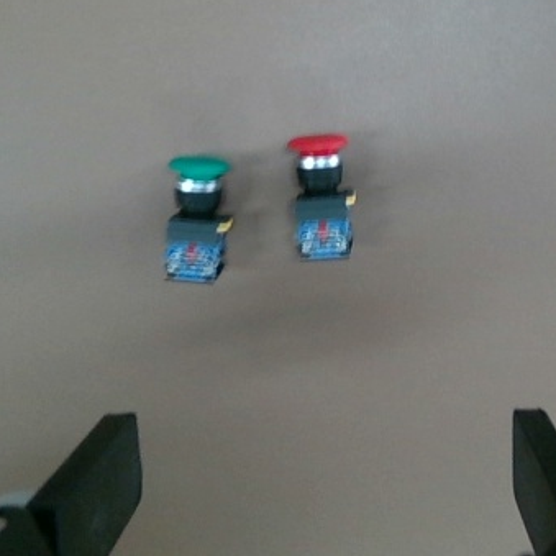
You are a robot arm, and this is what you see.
Is it untrue that the red button @ x=315, y=143 is not right of the green-capped button @ x=194, y=168?
A. yes B. no
Answer: A.
To find the red button @ x=315, y=143 in the image after spotting the green-capped button @ x=194, y=168, should I look right or left?
A. left B. right
Answer: B.
